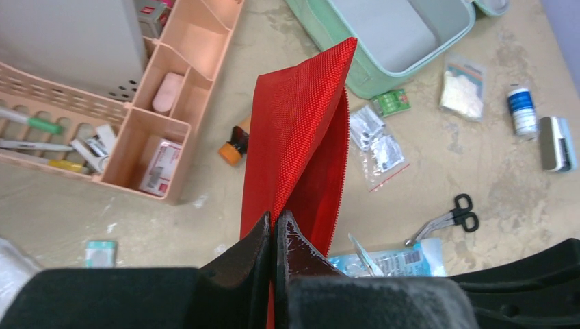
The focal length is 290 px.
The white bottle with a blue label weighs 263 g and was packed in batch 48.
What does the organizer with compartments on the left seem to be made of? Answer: Hard plastic
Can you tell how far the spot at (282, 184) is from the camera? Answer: The camera is 5.1 in from the spot at (282, 184).
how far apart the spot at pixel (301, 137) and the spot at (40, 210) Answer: Roughly 14.4 in.
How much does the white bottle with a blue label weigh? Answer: The white bottle with a blue label weighs 263 g.
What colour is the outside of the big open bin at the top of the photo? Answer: The outside of the bin is pale green.
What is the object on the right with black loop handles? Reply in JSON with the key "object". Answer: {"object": "scissors"}
